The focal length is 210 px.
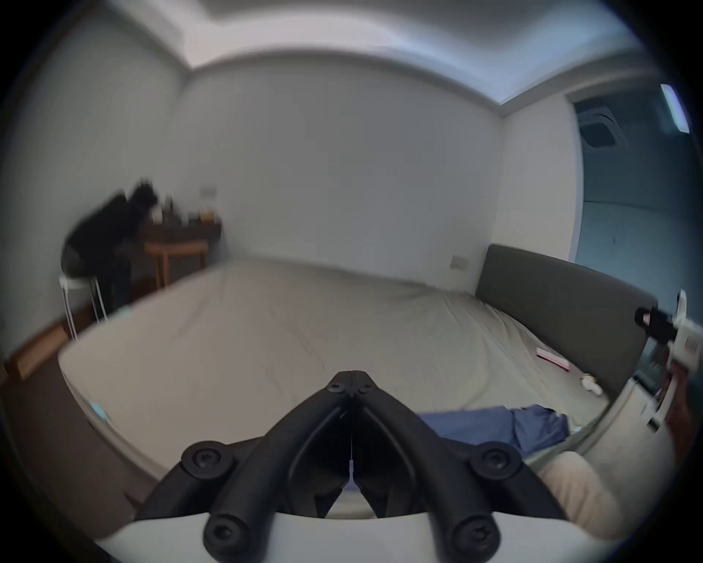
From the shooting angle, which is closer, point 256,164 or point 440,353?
point 440,353

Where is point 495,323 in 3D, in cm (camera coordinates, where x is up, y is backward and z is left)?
(-25.8, -108.7, -90.2)

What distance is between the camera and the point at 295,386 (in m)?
0.413

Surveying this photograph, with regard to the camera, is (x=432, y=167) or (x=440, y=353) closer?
(x=440, y=353)

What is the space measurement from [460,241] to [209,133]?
7.687ft

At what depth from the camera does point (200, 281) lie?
0.776 meters

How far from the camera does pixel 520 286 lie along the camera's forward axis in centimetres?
116.4

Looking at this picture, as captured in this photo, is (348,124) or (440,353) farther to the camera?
(348,124)

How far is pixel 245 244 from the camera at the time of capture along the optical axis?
149.0 cm

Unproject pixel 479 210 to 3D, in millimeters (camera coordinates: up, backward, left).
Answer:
(623, -1513, -1103)

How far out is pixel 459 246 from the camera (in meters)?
1.593

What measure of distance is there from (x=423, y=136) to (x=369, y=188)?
2.127 ft

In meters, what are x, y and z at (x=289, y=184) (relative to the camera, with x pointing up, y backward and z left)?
(0.724, -1.392, 0.459)

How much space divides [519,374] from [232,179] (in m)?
2.109

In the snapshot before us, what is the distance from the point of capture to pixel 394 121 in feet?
4.251

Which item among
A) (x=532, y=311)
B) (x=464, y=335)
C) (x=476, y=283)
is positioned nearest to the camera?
(x=464, y=335)

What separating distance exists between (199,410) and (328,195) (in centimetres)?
146.2

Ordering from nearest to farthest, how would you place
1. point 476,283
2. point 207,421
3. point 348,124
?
point 207,421, point 348,124, point 476,283

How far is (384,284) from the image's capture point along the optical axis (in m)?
1.398

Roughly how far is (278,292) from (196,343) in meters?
0.473

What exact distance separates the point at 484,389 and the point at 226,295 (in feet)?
3.190

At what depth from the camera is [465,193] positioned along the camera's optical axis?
1471 millimetres

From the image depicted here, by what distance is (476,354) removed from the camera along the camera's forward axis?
27.16 inches
